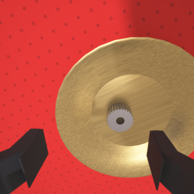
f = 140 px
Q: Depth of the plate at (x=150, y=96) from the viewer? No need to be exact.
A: 181 mm.
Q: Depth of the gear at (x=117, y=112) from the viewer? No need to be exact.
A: 170 mm.
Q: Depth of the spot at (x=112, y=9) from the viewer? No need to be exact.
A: 154 mm.
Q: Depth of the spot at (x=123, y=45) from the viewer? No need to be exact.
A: 146 mm.
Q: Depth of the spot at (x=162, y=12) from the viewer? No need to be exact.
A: 150 mm.
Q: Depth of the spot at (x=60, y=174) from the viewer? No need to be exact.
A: 250 mm.
